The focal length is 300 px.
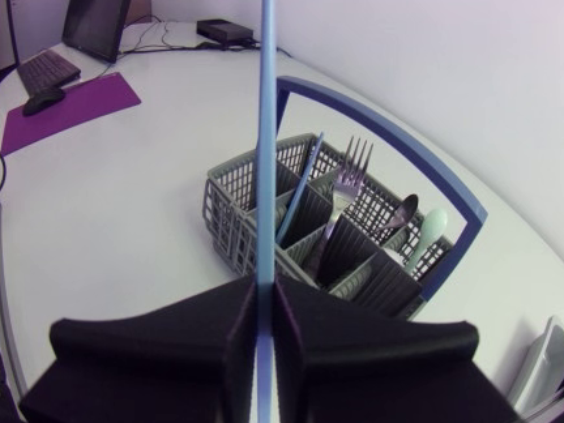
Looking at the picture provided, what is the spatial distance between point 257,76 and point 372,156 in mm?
406

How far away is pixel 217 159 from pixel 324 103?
0.971ft

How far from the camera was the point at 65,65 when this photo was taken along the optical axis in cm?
65.5

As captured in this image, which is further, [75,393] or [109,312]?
[109,312]

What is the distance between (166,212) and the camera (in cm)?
38.7

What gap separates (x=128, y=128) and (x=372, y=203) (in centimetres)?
46.5

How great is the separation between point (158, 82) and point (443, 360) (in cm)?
78.2

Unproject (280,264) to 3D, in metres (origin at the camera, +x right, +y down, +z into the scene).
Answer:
(-0.001, 0.041, 0.230)

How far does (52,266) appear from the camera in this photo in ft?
0.955

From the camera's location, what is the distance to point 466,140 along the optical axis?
598 mm

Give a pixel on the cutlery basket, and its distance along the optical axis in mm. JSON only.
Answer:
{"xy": [242, 219], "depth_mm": 254}

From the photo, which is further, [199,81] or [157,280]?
[199,81]

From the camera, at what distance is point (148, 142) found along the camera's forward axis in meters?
0.483

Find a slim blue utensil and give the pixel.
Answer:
(266, 137)

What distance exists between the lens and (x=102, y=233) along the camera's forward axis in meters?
0.342

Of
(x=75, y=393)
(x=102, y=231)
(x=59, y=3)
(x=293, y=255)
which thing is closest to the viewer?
(x=75, y=393)

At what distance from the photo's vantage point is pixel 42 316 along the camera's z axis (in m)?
0.246

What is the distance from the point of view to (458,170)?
1.958 feet

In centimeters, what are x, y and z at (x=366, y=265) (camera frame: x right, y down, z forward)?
(7.5, 4.8, 25.4)
